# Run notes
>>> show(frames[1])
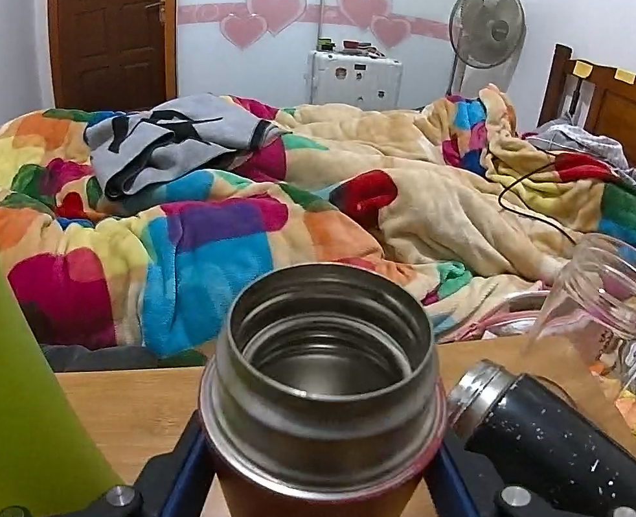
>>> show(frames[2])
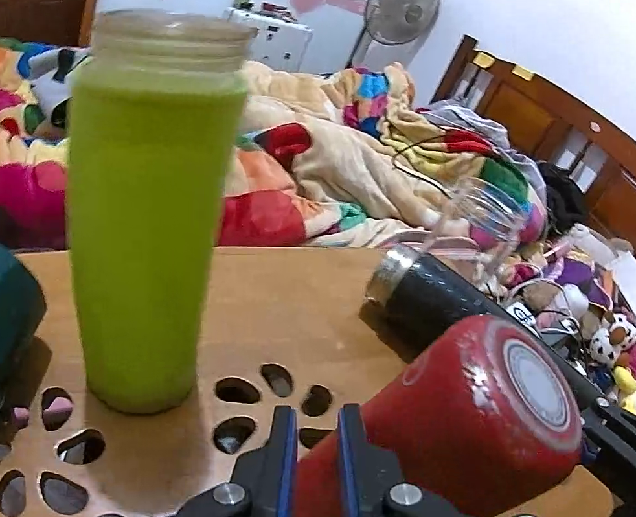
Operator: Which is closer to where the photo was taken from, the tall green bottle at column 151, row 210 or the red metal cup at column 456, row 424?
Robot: The red metal cup.
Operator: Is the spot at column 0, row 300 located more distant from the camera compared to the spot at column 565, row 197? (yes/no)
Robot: No.
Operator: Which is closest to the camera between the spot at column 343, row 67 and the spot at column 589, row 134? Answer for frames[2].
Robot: The spot at column 589, row 134.
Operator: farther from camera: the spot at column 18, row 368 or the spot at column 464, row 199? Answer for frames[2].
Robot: The spot at column 464, row 199.
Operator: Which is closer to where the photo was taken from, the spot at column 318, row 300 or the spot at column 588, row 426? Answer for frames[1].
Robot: The spot at column 318, row 300.
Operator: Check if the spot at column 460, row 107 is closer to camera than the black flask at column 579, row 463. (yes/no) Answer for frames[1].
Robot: No.
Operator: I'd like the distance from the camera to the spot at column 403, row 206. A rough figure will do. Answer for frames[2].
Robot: 72cm.
